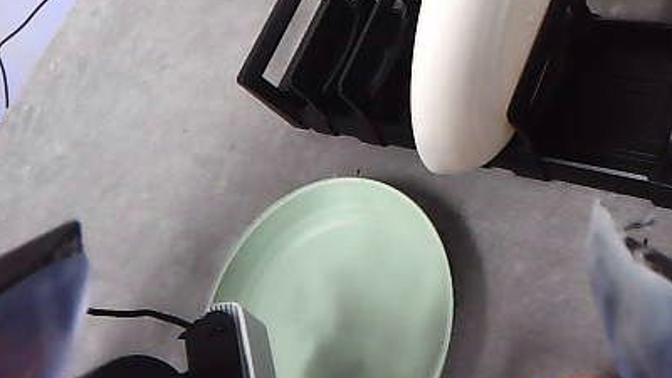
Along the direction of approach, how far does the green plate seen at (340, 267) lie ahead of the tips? 34.3 cm.
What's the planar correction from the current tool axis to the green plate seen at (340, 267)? Left by 0.2 cm, down by 23.7 cm.
